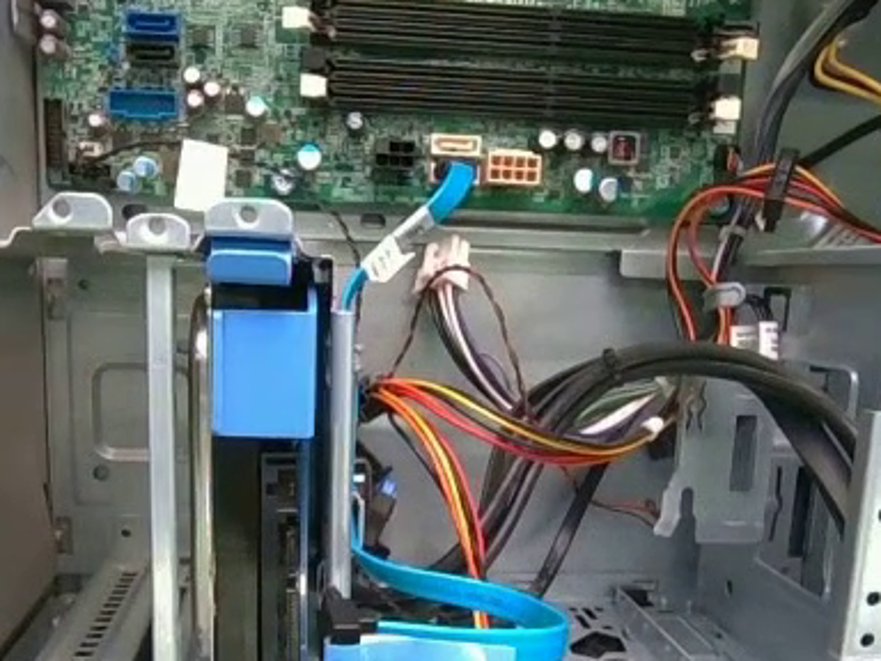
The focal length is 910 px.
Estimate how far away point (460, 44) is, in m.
0.315
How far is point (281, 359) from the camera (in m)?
0.192
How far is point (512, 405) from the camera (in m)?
0.323
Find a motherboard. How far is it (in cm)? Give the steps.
Location: (301, 49)
Edges: (37, 43), (738, 61)
Apparent size = √((738 - 37)² + (61 - 43)²) = 701 px
Actual size ≈ 24.2 cm
Depth = focal length · actual size / apparent size = 910 · 24.2 / 701 = 31.4 cm
